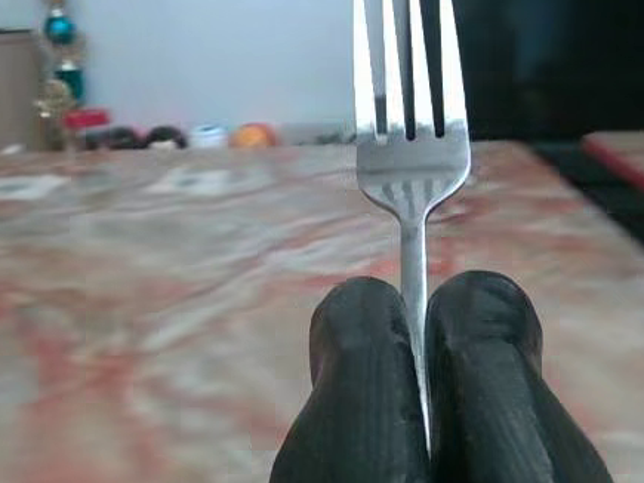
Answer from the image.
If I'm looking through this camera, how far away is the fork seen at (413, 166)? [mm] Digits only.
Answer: 125
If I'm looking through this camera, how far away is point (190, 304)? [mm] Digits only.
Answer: 436
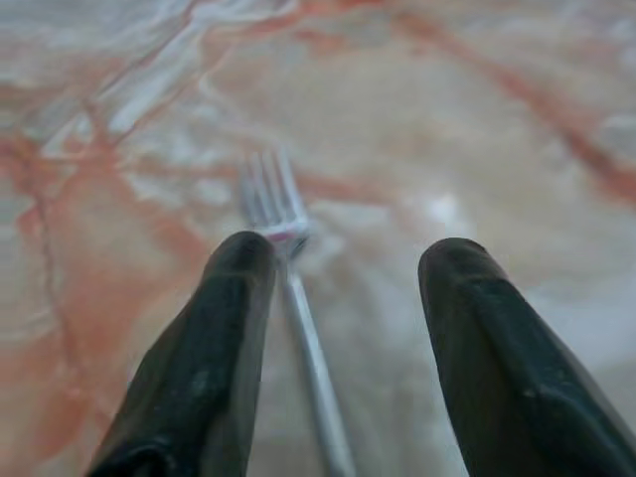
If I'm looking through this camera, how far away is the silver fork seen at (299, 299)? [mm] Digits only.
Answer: 153
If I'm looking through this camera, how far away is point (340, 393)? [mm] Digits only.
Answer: 131
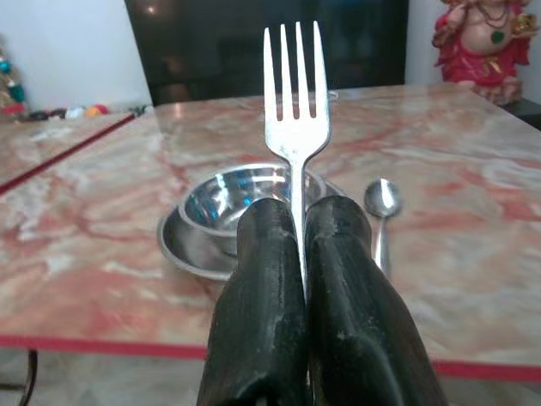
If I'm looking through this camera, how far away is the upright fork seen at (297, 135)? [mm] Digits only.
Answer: 118
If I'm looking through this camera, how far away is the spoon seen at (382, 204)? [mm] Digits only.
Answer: 370
